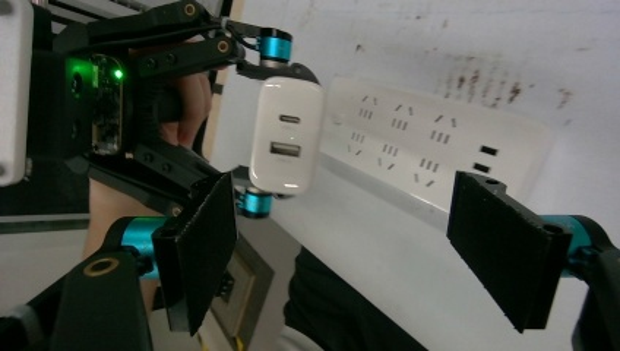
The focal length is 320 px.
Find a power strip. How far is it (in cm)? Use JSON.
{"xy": [439, 149], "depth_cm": 26.8}
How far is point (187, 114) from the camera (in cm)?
21.3
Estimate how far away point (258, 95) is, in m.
0.52
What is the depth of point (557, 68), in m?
0.23
